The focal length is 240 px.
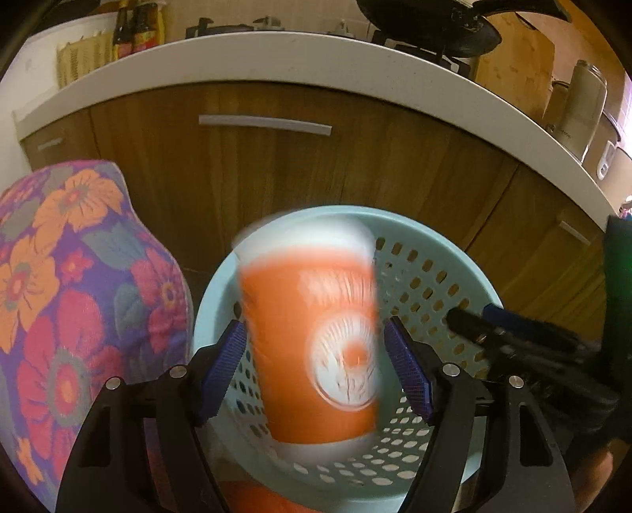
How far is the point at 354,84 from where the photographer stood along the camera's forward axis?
0.169m

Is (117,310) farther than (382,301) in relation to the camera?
No

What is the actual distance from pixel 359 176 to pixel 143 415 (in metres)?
0.273

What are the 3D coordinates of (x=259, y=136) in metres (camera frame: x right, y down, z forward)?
(-0.060, -0.133, 0.232)

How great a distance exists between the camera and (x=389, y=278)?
29.3cm

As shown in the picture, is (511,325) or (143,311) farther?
(511,325)

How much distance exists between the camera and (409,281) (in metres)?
0.281

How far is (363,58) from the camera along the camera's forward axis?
5.87 inches

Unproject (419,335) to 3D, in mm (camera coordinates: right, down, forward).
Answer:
(139, 100, 293)

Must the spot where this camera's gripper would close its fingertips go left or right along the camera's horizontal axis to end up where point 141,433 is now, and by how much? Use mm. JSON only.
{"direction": "left", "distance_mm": 60}

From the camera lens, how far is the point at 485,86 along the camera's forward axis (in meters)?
0.153

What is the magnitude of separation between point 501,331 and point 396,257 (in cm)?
17.0

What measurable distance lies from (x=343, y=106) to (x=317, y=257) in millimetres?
186

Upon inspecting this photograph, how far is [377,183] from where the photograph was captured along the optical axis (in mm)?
260

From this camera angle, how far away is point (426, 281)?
0.265m

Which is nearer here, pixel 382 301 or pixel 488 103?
pixel 488 103

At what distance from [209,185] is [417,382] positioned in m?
0.310

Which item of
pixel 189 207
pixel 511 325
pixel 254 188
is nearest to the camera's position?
pixel 511 325

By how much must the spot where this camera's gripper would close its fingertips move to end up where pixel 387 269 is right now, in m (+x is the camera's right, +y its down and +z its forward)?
(0.087, -0.024, 0.156)

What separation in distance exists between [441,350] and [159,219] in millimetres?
459

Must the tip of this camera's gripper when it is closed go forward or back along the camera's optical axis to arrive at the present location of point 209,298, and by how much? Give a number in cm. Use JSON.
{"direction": "forward", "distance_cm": 2.7}

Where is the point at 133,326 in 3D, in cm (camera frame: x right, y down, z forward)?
(-10.6, 3.8, 10.8)

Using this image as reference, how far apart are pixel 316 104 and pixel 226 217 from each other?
0.199 meters

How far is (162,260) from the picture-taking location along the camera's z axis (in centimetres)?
15.2

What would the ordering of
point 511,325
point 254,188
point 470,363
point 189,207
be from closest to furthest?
point 511,325
point 470,363
point 254,188
point 189,207

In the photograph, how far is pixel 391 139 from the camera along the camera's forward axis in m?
0.218

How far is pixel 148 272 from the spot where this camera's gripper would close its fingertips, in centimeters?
11.5
